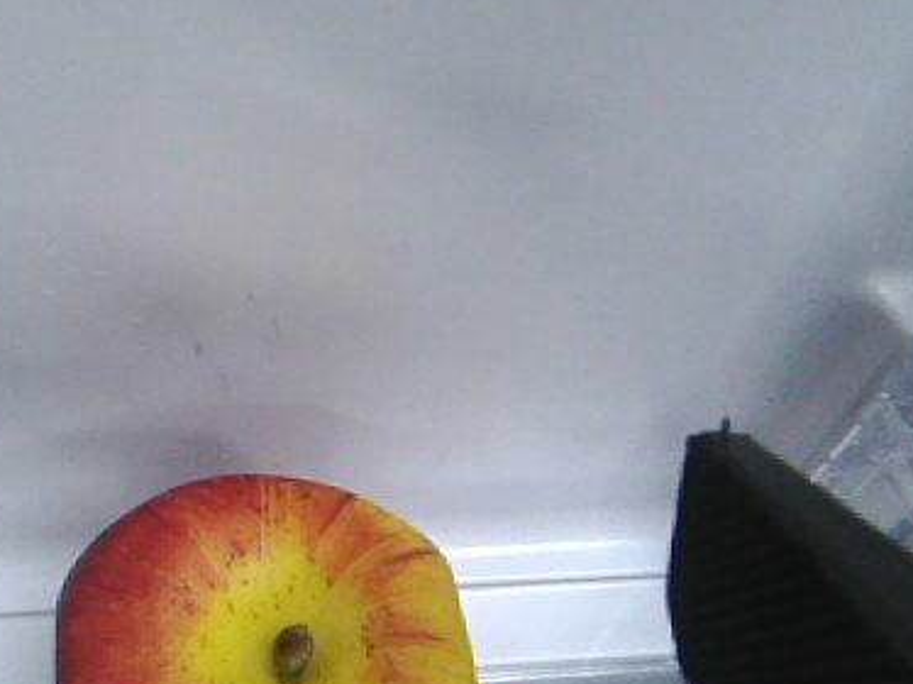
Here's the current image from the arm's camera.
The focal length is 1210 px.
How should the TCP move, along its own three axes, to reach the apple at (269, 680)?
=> Left by 6 millimeters, down by 58 millimeters, forward by 41 millimeters.
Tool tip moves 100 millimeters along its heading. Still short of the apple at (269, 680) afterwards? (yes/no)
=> No.
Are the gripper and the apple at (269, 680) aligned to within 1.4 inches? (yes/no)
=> No.
